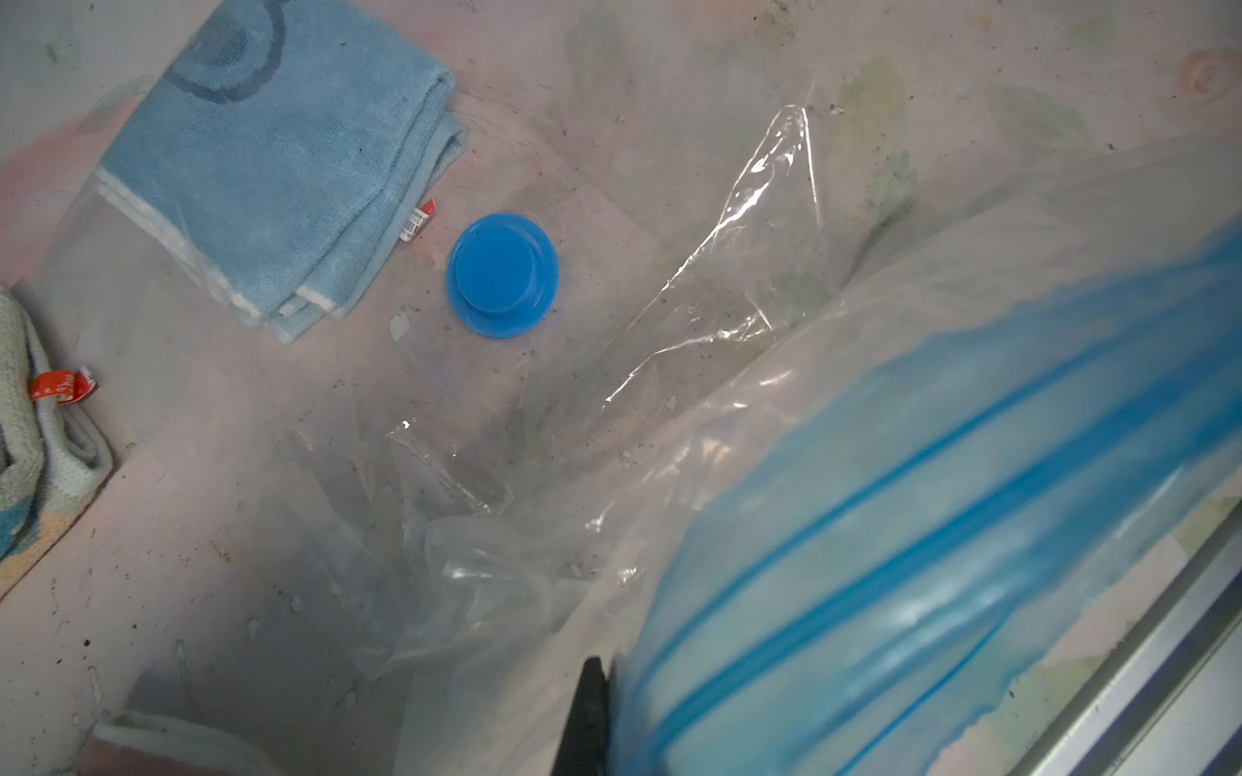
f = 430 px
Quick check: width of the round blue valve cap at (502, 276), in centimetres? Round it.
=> 5
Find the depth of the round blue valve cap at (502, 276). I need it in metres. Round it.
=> 0.19
